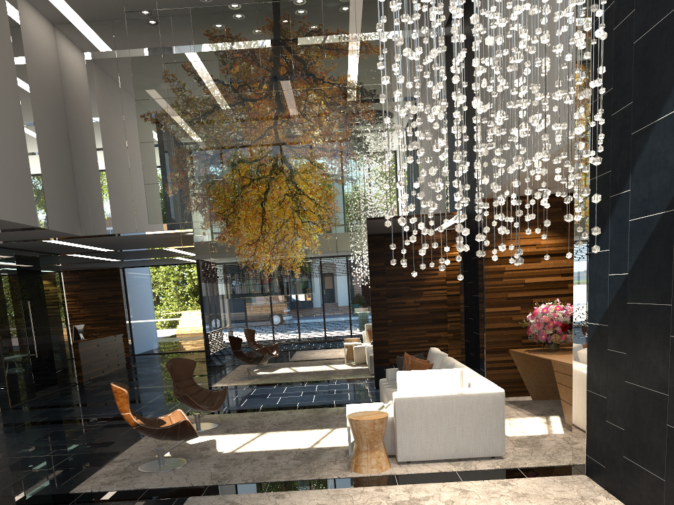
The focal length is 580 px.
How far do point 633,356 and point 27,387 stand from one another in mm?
10320

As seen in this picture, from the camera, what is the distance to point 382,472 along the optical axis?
16.5 feet

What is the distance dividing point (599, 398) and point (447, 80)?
21.4ft

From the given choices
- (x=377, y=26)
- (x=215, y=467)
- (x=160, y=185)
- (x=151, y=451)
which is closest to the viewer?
(x=377, y=26)

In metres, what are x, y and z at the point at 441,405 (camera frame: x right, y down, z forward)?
(0.98, 1.40, 5.24)

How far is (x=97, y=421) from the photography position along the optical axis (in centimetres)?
821

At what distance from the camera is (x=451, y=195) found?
971 centimetres

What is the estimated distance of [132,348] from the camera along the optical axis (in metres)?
18.6

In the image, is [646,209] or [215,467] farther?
[215,467]

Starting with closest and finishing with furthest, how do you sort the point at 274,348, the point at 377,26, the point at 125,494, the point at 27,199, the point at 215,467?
1. the point at 377,26
2. the point at 125,494
3. the point at 215,467
4. the point at 27,199
5. the point at 274,348

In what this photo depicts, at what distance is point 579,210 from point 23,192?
7.30 metres

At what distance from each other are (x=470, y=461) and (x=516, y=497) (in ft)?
3.26

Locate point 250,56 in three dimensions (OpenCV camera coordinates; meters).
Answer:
(-1.20, -2.63, 8.92)

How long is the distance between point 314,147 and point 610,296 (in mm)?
5361

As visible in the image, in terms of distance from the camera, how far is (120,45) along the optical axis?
988 cm

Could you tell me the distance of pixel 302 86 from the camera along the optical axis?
8890 millimetres

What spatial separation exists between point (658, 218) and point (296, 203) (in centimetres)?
569

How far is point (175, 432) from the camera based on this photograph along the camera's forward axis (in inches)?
216

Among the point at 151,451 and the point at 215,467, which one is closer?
the point at 215,467

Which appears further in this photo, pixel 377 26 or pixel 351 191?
pixel 351 191

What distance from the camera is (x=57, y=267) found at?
12.5 metres

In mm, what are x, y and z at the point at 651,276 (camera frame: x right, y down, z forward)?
(2020, 155, 3785)

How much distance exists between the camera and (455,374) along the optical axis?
548 centimetres
